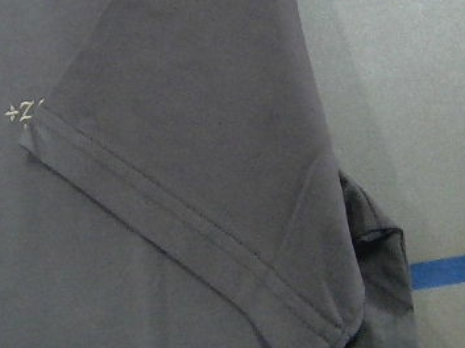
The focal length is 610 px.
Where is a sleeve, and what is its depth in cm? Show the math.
Position in the image: (182, 117)
Endpoints: (25, 147), (317, 90)
Apparent size = √((317 - 25)² + (147 - 90)²) = 298 px
Real size ≈ 14.3 cm
Depth = focal length · real size / apparent size = 610 · 14.3 / 298 = 29.3 cm
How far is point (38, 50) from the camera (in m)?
0.31
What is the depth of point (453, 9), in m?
0.25
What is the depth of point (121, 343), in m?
0.27
